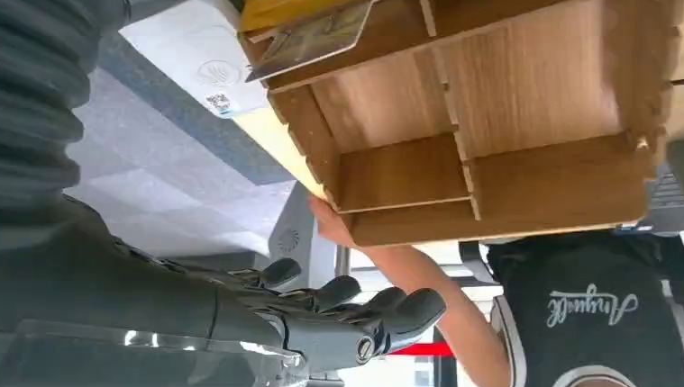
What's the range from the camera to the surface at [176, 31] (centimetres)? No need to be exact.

approximately 26 cm

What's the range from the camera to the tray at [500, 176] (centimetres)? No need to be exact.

approximately 28 cm

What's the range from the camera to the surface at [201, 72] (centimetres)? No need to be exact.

approximately 29 cm

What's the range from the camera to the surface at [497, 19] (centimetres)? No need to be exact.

approximately 18 cm

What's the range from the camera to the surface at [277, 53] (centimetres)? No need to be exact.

approximately 19 cm

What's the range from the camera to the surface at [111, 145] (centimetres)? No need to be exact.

approximately 196 cm

